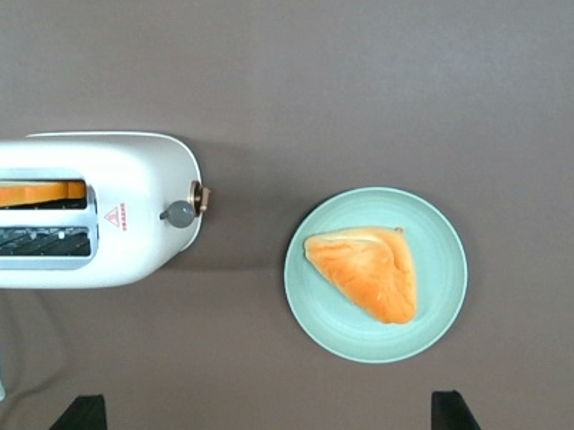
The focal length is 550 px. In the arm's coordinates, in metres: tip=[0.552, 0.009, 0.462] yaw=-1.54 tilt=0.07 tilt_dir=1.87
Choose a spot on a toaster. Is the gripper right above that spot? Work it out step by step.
Toaster: pixel (60, 263)
Spot straight below the gripper: (330, 186)
Offset right in the picture: about -0.232 m
Offset up in the picture: about -0.046 m
Picture right, in the arm's axes = (cos(yaw), sin(yaw)) = (cos(-1.54), sin(-1.54)) = (0.031, -1.000)
Picture up, in the arm's axes = (-sin(yaw), cos(yaw)) = (1.000, 0.031)
Move = offset right * picture right + offset up * picture up = -0.232 * (0.031, -1.000) + (-0.046) * (1.000, 0.031) = (-0.053, 0.231) m
Target = tip + move = (0.552, 0.009) + (-0.053, 0.231) = (0.499, 0.240) m
Length of the move = sqrt((-0.053)^2 + 0.231^2) = 0.237 m
Lined up (within 0.02 m)? 0.237 >= 0.02, so no
